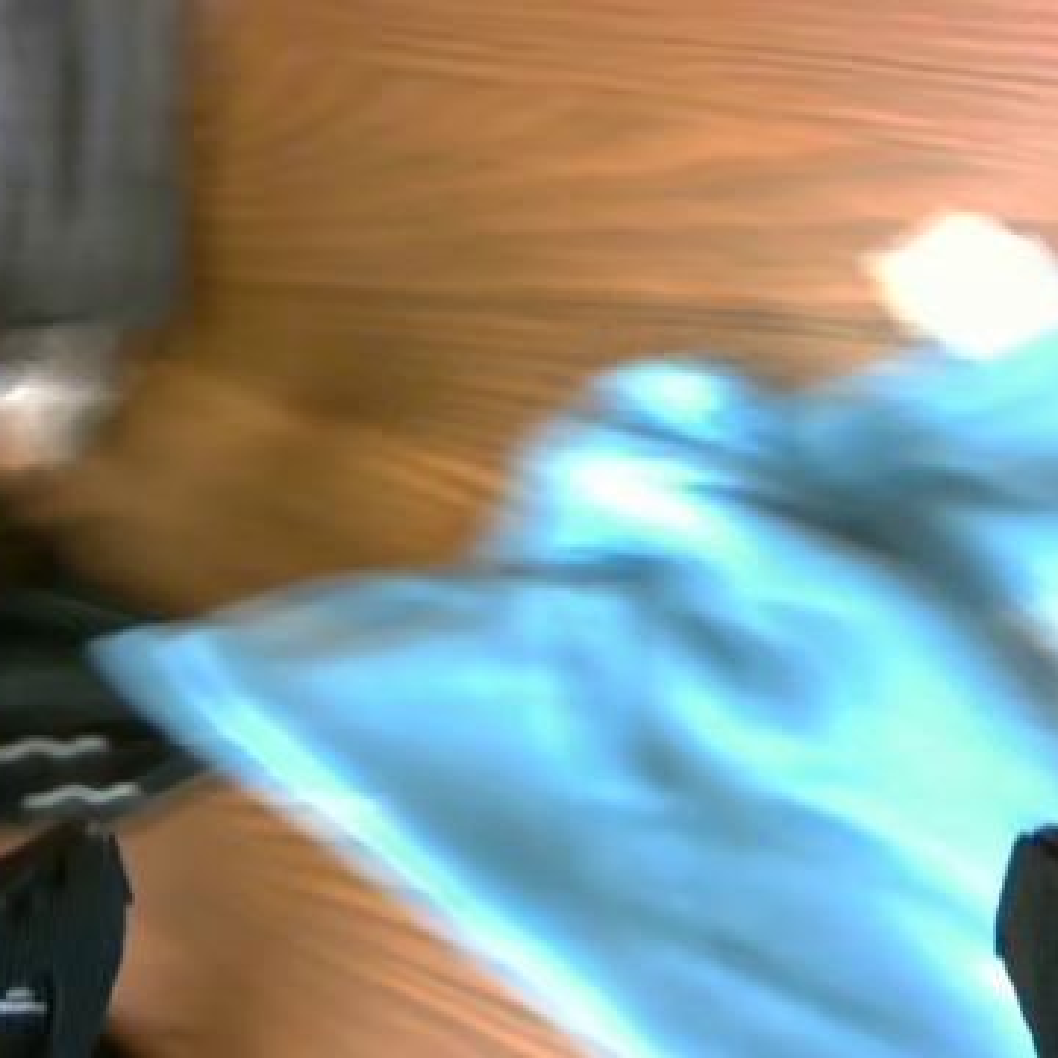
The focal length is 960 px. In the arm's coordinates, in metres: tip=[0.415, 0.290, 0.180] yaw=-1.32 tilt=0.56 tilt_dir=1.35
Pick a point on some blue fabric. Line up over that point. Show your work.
Blue fabric: at (894, 615)
Going straight down, the gripper lands at: (900, 549)
Gap right in the image: about 0.001 m
Gap up in the image: about -0.018 m
Image right, in the arm's axes = (cos(yaw), sin(yaw)) = (cos(-1.32), sin(-1.32)) = (0.248, -0.969)
Image up, in the arm's axes = (-sin(yaw), cos(yaw)) = (0.969, 0.248)
Move = gap right * image right + gap up * image up = 0.001 * (0.248, -0.969) + (-0.018) * (0.969, 0.248) = (-0.017, -0.005) m
New position = tip + move = (0.415, 0.290) + (-0.017, -0.005) = (0.398, 0.285) m
Length of the move = sqrt((-0.017)^2 + (-0.005)^2) = 0.018 m
Lined up already (within 0.02 m)? 0.018 < 0.02, so yes
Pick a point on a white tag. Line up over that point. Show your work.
White tag: at (971, 280)
Going straight down, the gripper lands at: (900, 549)
Gap right in the image: about 0.012 m
Gap up in the image: about 0.068 m
Image right, in the arm's axes = (cos(yaw), sin(yaw)) = (cos(-1.32), sin(-1.32)) = (0.248, -0.969)
Image up, in the arm's axes = (-sin(yaw), cos(yaw)) = (0.969, 0.248)
Move = gap right * image right + gap up * image up = 0.012 * (0.248, -0.969) + 0.068 * (0.969, 0.248) = (0.069, 0.005) m
New position = tip + move = (0.415, 0.290) + (0.069, 0.005) = (0.484, 0.295) m
Length of the move = sqrt(0.069^2 + 0.005^2) = 0.069 m
Lined up already (within 0.02 m)? 0.069 >= 0.02, so no
